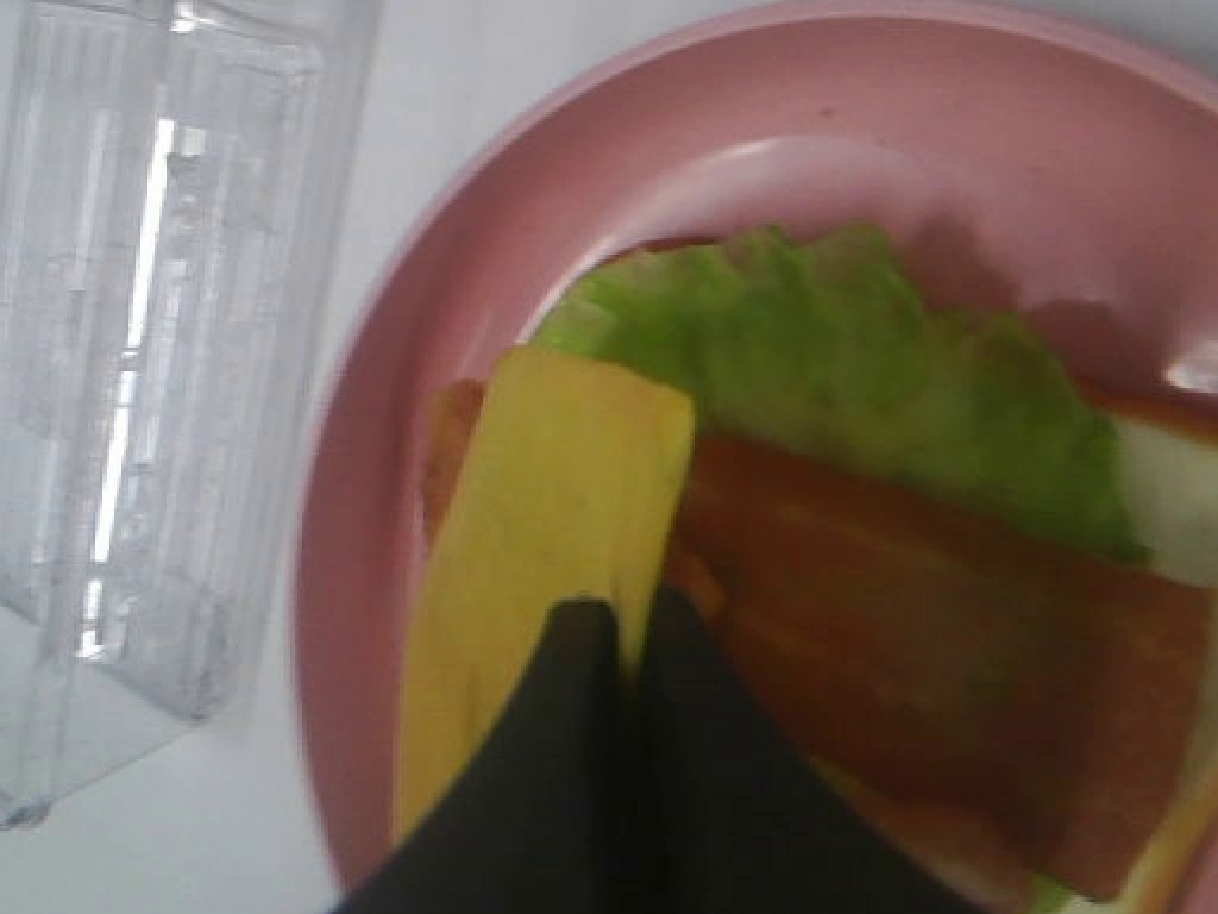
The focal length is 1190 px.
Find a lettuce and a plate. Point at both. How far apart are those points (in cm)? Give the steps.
Lettuce: pixel (802, 346), depth ≈ 18.1 cm
Plate: pixel (1057, 172), depth ≈ 17.7 cm
Gap across the image ≈ 4.5 cm
Depth gap = 18.1 - 17.7 = 0.4 cm
Total distance = sqrt(gap across the image^2 + depth gap^2) = sqrt(4.5^2 + 0.4^2) = 4.5 cm
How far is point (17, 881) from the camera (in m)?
0.351
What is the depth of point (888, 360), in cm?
17.3
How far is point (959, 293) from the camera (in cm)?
19.0
